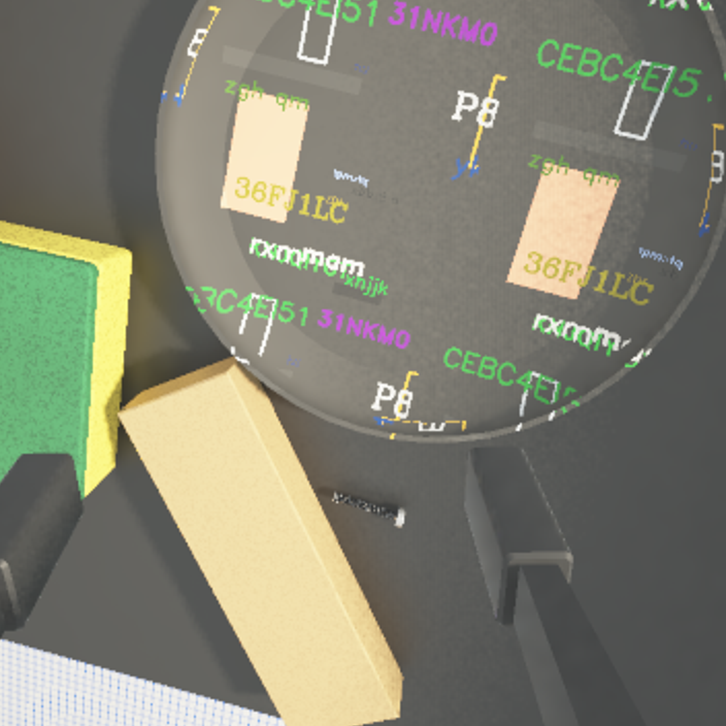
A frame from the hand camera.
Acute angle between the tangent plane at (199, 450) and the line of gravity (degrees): 90
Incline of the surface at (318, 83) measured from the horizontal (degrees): 0
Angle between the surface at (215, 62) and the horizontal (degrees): 30
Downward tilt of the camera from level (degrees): 69
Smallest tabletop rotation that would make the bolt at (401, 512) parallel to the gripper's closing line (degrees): 15
